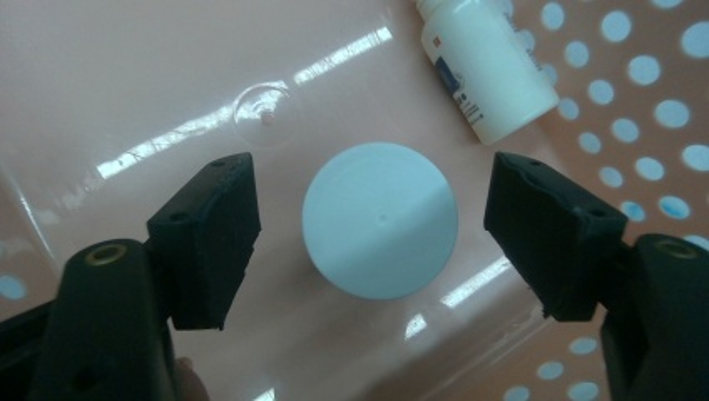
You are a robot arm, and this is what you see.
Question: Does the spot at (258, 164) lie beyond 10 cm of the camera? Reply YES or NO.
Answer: YES.

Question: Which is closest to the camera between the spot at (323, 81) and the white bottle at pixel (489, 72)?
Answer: The white bottle at pixel (489, 72).

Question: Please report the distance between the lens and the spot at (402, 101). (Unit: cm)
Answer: 15.1 cm.

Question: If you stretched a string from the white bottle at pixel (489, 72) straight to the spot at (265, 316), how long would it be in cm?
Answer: 12.1 cm.

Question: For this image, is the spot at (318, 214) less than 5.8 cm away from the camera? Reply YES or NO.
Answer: NO.

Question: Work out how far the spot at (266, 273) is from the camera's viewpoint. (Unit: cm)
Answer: 14.1 cm.

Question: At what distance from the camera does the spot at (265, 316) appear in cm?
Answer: 14.0 cm.

